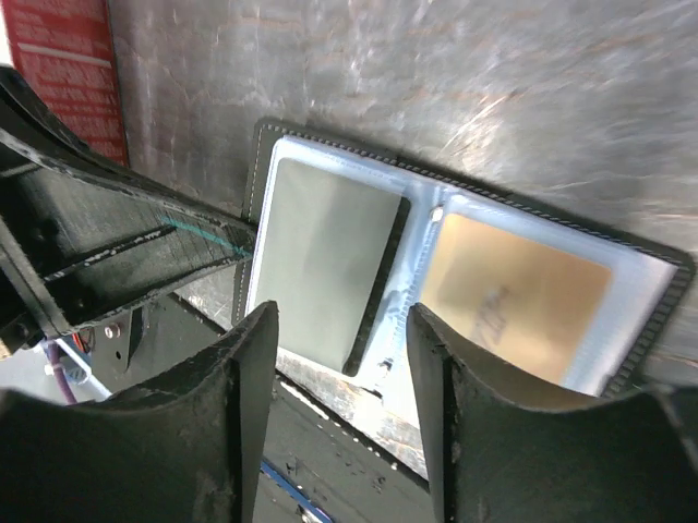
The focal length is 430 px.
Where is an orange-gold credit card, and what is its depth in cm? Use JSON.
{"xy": [519, 296], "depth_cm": 14.3}
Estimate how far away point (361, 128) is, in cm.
17.2
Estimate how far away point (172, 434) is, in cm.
6.1
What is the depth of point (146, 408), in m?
0.066
